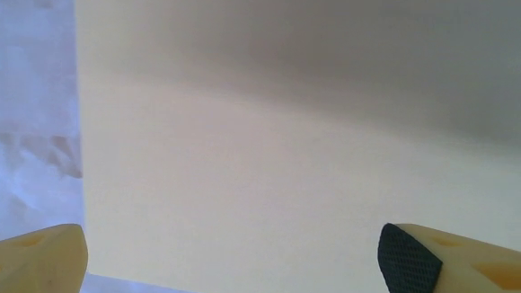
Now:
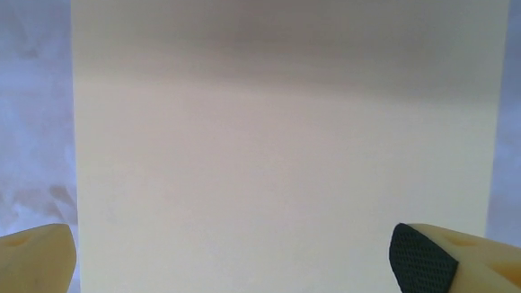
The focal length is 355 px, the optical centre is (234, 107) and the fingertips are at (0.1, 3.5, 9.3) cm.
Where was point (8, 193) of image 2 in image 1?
[17, 138]
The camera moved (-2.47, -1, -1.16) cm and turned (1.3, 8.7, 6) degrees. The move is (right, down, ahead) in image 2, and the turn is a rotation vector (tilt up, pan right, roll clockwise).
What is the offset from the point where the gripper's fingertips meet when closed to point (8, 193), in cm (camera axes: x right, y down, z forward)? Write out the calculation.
In image 1: (17, 138)
Lens distortion: small
Without the rotation = (17, 138) rotated by (-1.3, -8.7, -6) degrees = (-60, 178)
Disparity in x = -60 - 8 = -68 px
Pixels from centre = -60 - 234 = -294 px
Depth = (focal length * move right - pixels from centre * move ahead) / disparity = (355 * (-2.47) - (-294) * (-1.16)) / (-68) = (-876.85 - 341.04) / (-68) = -1217.89 / (-68) = 17.9 cm
Right of the camera ~ -11.6 cm
Down from the camera ~ 4.4 cm
Offset = (right, down, depth) - fingertips = (-11.6, 4.4, 17.9) - (0.1, 3.5, 9.3) = (-11.7, 0.9, 8.6) cm
Is that point where the fingertips would close? no
